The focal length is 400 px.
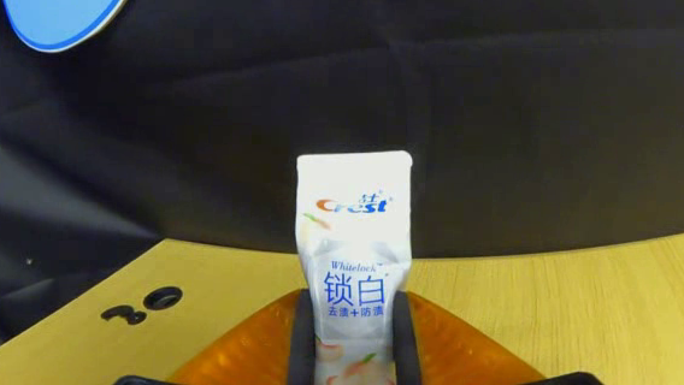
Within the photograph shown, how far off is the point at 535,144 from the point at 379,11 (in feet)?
0.525

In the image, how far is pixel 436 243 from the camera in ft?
1.229

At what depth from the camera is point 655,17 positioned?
0.551ft

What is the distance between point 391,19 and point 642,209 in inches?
11.58

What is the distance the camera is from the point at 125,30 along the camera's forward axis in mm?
276

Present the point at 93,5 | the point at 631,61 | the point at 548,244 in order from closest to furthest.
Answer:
the point at 631,61 → the point at 93,5 → the point at 548,244

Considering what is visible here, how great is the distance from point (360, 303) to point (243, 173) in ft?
0.890

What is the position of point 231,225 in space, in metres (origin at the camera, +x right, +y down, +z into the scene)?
(-0.130, 0.048, 0.448)

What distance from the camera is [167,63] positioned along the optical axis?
0.959 feet

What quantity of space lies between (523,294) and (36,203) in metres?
0.666

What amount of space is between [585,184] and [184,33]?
358 millimetres

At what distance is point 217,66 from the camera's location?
0.930ft

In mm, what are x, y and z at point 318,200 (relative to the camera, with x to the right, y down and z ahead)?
(-8, 3, 133)

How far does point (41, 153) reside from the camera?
435 mm

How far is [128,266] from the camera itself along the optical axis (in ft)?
1.614

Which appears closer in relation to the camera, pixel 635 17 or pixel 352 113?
pixel 635 17

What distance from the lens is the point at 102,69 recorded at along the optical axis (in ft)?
1.032

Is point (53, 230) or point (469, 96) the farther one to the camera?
point (53, 230)

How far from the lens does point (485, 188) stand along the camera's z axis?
1.010 ft

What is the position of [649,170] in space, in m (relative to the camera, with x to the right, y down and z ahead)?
(0.256, -0.007, 0.251)

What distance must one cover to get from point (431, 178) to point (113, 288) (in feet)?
1.414

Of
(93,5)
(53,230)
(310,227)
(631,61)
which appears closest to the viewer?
(310,227)

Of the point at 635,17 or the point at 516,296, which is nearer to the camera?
the point at 635,17
